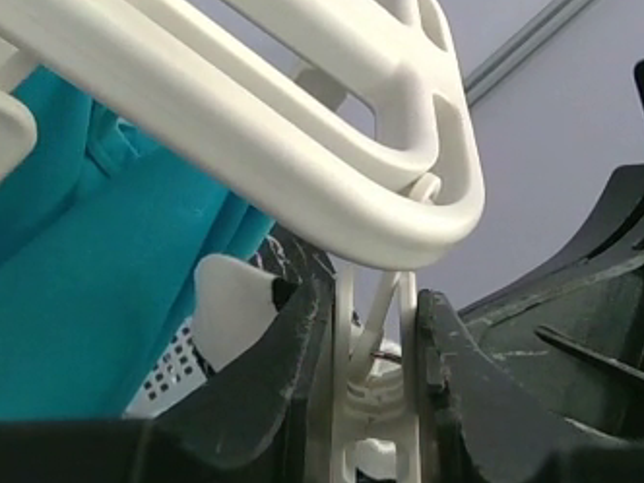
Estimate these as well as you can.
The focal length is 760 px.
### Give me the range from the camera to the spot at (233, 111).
about 10.4 centimetres

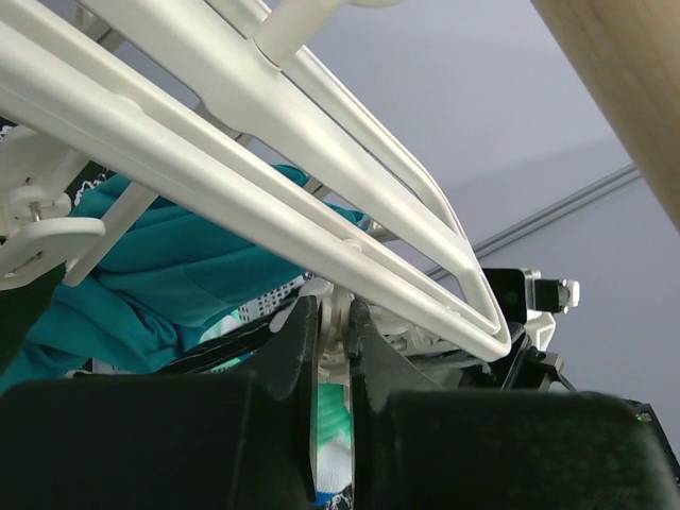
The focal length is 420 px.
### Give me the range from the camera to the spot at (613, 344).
about 78.0 centimetres

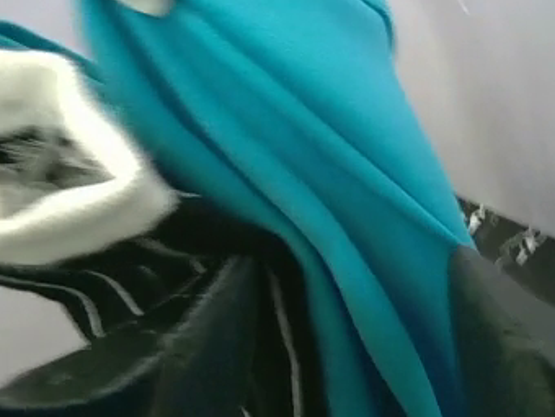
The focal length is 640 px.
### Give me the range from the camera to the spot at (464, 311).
about 11.6 centimetres

